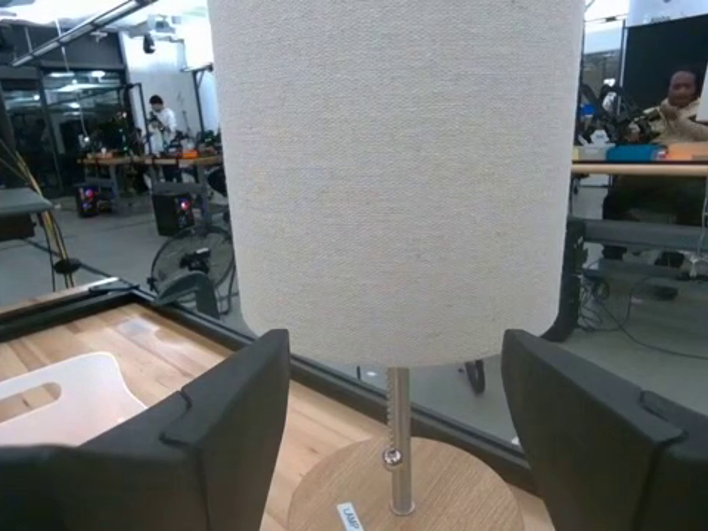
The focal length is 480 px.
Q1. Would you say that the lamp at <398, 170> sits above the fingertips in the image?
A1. yes

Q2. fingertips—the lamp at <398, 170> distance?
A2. 8.8 centimeters

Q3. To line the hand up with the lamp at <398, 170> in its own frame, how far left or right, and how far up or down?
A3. 0.5 centimeters right, then 2.7 centimeters up

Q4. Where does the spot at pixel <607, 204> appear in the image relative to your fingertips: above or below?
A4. above

